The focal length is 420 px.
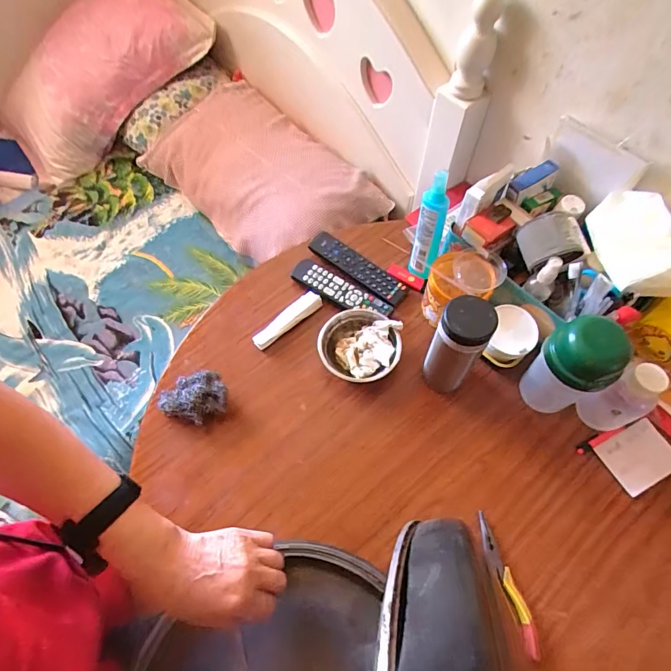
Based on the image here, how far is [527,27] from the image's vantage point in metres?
0.616

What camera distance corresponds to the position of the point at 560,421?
0.610 m

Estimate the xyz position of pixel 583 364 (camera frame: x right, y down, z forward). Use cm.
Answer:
(29.5, 3.5, 49.6)

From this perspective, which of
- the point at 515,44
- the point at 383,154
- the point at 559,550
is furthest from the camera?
the point at 383,154

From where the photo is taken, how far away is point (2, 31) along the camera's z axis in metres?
1.055

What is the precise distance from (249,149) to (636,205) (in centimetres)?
75.9

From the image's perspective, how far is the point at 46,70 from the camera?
3.444 feet

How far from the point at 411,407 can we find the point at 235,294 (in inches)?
13.67

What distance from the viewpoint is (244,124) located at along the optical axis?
3.078ft

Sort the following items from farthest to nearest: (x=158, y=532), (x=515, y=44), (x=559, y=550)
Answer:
(x=515, y=44), (x=559, y=550), (x=158, y=532)

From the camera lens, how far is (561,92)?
64.2cm

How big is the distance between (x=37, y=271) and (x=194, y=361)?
2.297 ft

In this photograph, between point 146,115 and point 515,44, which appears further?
point 146,115

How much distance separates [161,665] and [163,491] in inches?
7.60

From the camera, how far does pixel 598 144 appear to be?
0.577 metres

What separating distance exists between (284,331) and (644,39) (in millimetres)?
606

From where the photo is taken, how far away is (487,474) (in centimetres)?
58.1

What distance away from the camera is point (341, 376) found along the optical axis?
628 millimetres

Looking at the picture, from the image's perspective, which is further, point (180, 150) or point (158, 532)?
point (180, 150)

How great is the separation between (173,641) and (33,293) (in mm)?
918

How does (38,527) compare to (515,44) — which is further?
(515,44)

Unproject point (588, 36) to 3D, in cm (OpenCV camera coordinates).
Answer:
(34.8, -41.2, 57.6)

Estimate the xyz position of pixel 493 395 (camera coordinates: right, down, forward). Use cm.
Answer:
(24.0, 9.1, 63.1)
